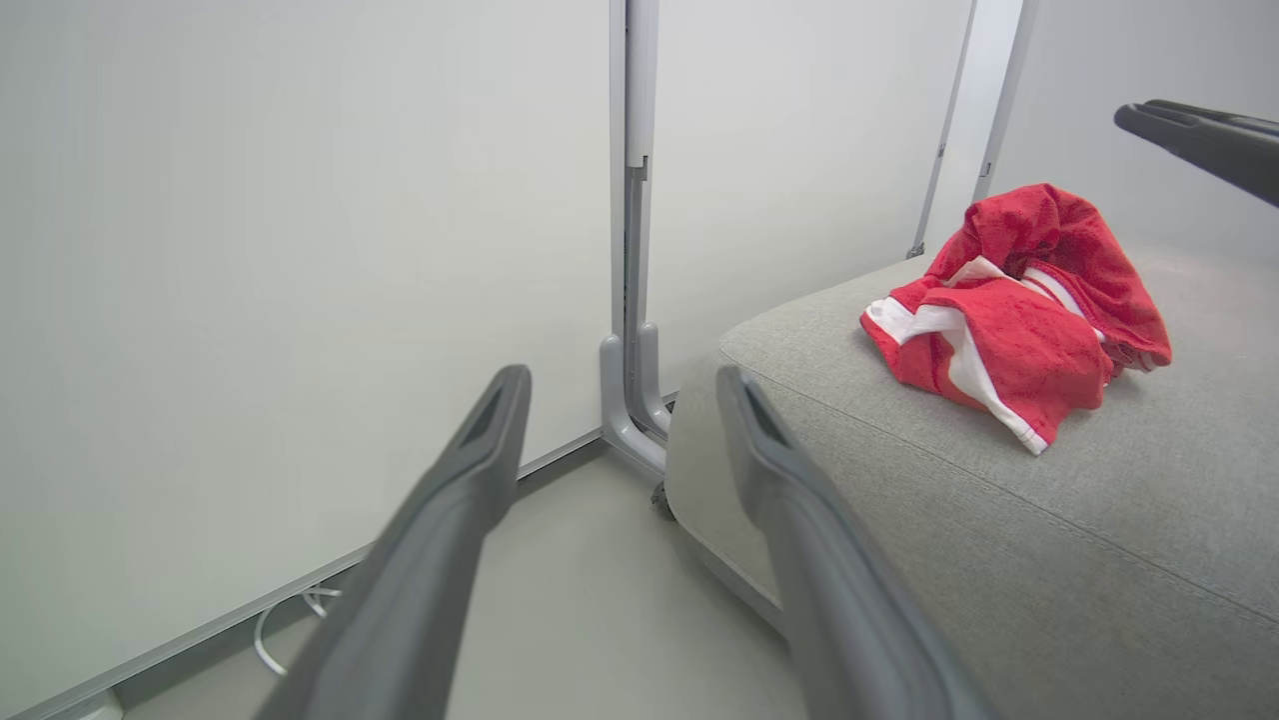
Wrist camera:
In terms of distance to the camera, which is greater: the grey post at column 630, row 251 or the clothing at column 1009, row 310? the grey post
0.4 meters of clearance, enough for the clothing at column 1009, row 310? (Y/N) Y
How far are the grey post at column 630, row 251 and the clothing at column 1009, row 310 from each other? ~0.504 meters
